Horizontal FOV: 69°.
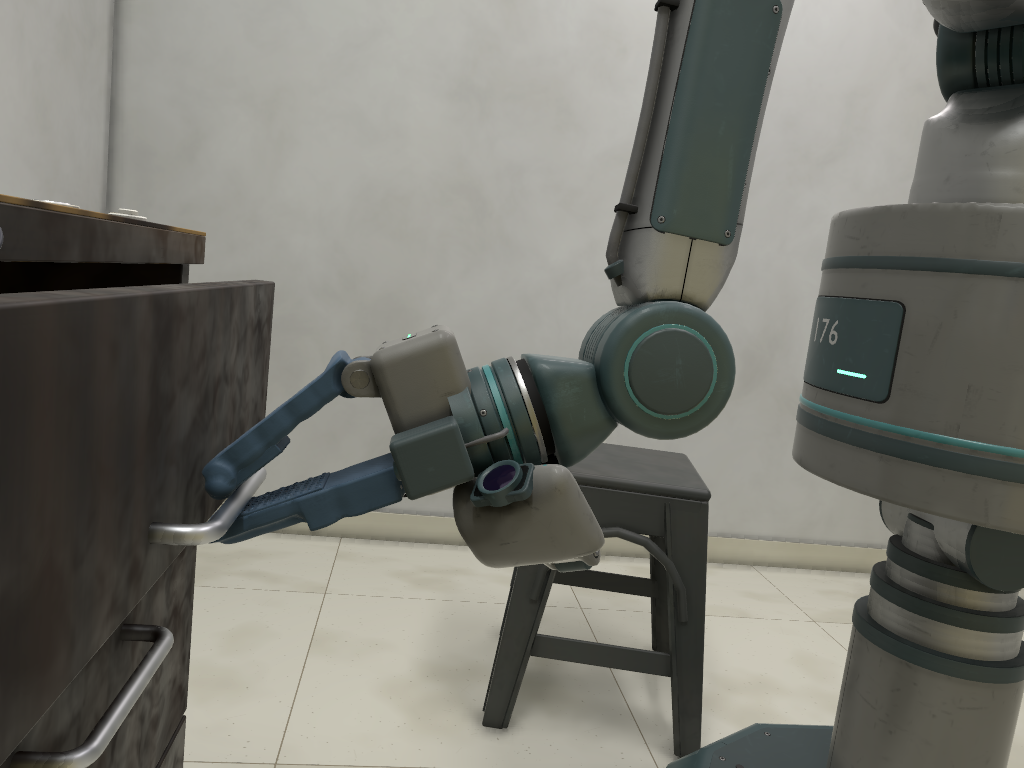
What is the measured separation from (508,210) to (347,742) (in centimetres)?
133.2

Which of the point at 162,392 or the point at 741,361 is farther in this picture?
the point at 741,361

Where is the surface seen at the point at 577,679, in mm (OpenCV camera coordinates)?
(128, 577, 1458)

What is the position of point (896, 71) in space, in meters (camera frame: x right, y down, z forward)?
(1.062, -0.863, 2.062)

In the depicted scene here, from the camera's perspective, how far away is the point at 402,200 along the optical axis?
1953mm

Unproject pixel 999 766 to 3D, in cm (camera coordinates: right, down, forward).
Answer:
(47.3, 37.1, 72.5)

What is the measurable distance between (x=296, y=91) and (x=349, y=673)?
4.555 feet

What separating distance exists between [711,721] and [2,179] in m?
1.658

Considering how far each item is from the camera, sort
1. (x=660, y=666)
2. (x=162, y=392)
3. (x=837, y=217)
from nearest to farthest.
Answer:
1. (x=162, y=392)
2. (x=837, y=217)
3. (x=660, y=666)

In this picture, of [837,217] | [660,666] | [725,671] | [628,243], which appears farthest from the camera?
[725,671]

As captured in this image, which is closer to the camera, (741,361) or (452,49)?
(452,49)

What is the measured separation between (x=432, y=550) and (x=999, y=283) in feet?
5.448

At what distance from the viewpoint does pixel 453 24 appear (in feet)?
6.245

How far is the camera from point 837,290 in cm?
72.1

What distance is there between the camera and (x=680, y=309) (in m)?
0.386

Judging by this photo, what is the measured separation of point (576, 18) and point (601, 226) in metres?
0.534

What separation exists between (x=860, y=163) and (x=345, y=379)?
6.864 feet

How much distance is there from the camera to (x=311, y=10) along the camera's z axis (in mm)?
1858

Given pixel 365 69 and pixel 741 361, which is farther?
pixel 741 361

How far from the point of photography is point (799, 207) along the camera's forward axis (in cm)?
208.6

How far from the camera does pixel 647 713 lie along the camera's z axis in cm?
136.8

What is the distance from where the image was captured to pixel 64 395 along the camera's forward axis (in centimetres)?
24.6

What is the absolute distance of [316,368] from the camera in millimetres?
1990
